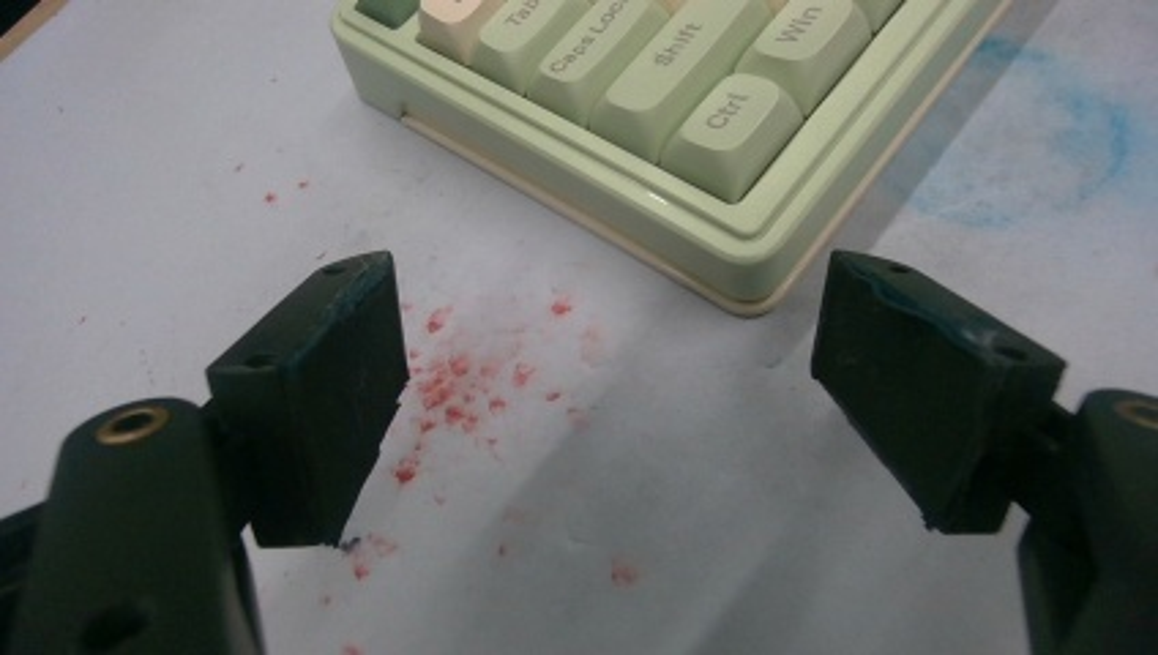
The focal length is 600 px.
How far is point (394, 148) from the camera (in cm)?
17.7
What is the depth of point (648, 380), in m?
0.123
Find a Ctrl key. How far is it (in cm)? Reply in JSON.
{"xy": [733, 135], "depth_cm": 10.6}
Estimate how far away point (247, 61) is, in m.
0.223
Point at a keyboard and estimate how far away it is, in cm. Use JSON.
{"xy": [697, 121], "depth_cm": 11.0}
